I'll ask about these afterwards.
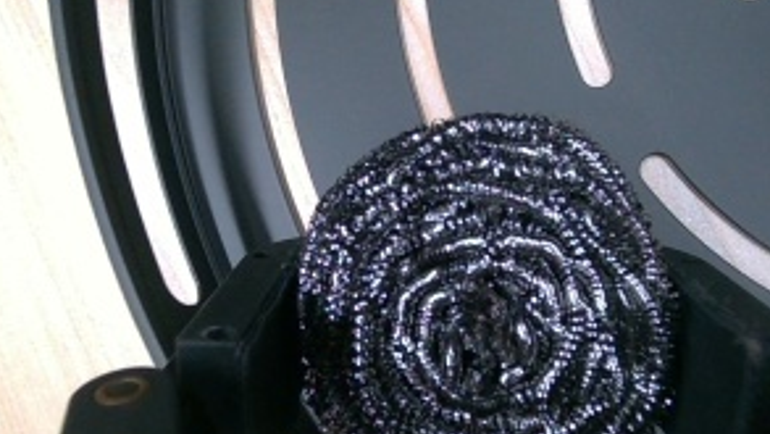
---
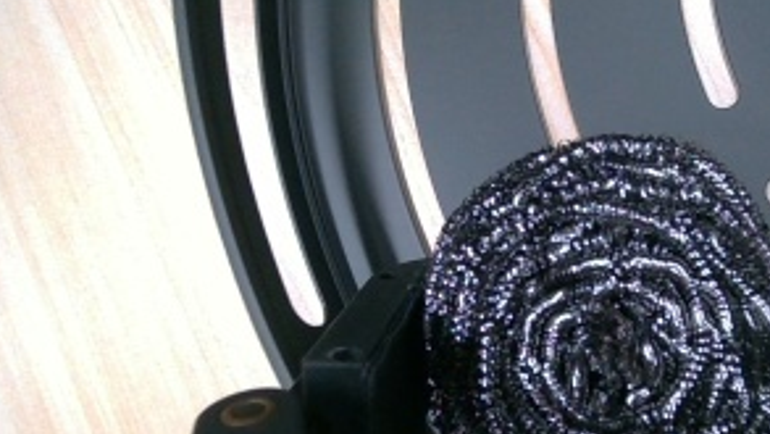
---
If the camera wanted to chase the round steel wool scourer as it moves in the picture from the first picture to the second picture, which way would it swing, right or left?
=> right
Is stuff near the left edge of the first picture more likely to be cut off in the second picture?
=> no
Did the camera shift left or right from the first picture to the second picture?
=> left
